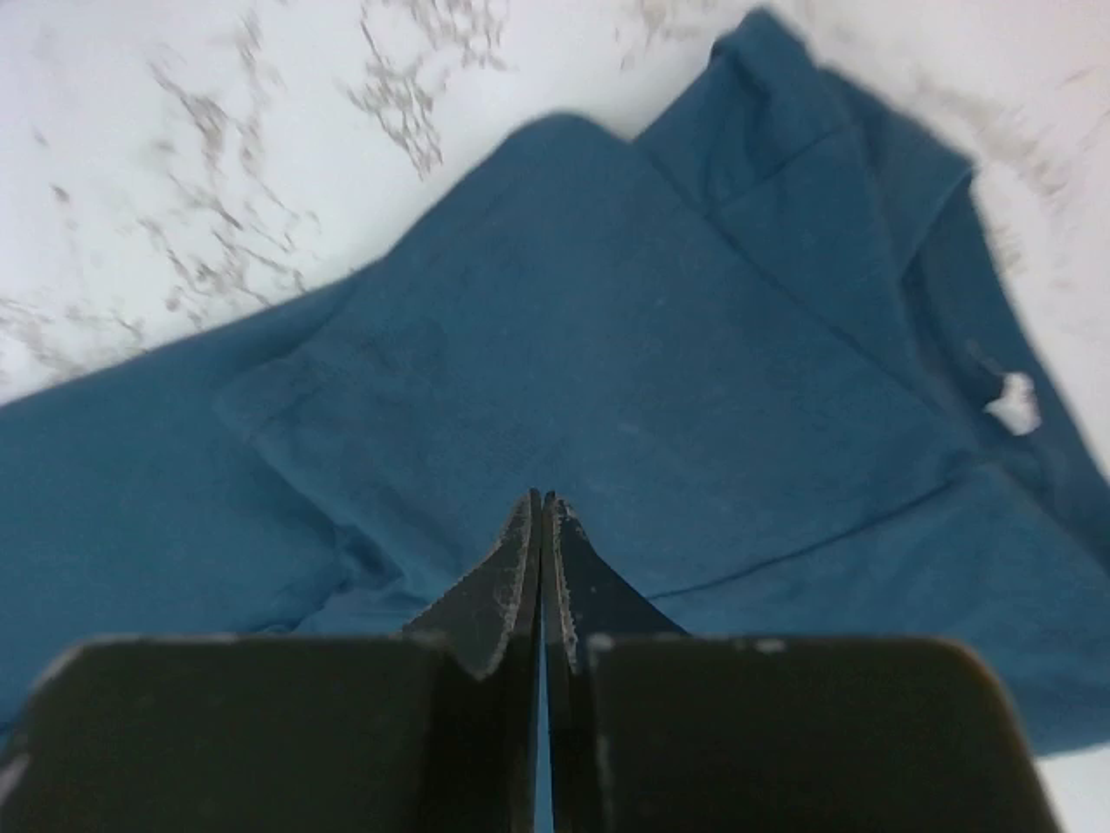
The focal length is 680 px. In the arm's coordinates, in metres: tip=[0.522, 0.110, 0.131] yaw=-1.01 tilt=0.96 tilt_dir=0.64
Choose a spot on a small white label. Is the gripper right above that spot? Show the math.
Small white label: pixel (1013, 405)
Where the gripper would land: (574, 501)
Error right in the picture ≈ 0.153 m
Error up in the picture ≈ 0.033 m
Picture right, in the arm's axes = (cos(yaw), sin(yaw)) = (cos(-1.01), sin(-1.01)) = (0.532, -0.847)
Picture up, in the arm's axes = (-sin(yaw), cos(yaw)) = (0.847, 0.532)
Move = error right × picture right + error up × picture up = 0.153 × (0.532, -0.847) + 0.033 × (0.847, 0.532) = (0.109, -0.112) m
Target = tip + move = (0.522, 0.110) + (0.109, -0.112) = (0.631, -0.002) m
Distance to move = √(0.109² + (-0.112)²) = 0.156 m
Lined up (within 0.02 m)? 0.156 ≥ 0.02, so no
